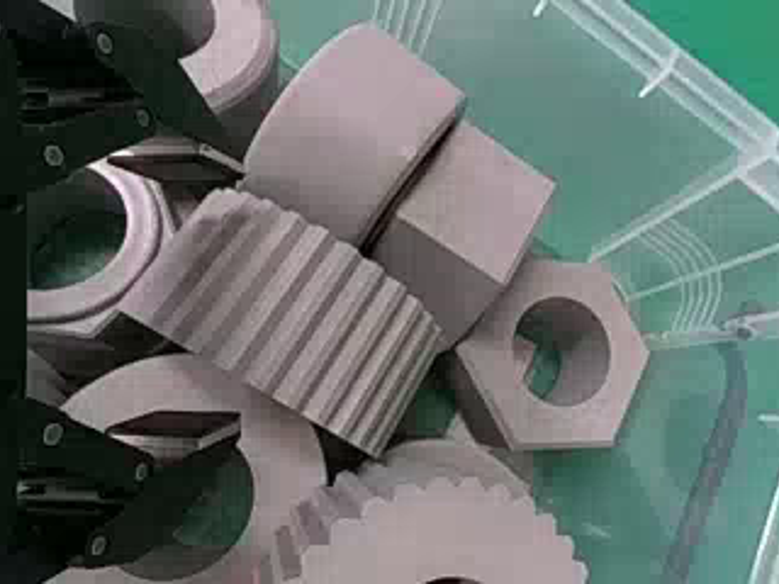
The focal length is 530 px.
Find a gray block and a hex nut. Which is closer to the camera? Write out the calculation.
Gray block: at (451, 246), depth ≈ 18.9 cm
Hex nut: at (561, 295), depth ≈ 24.5 cm
Compare the depths: 18.9 < 24.5
Closer to the camera: gray block
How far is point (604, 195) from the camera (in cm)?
25.0
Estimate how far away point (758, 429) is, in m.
0.18
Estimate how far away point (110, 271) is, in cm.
19.0
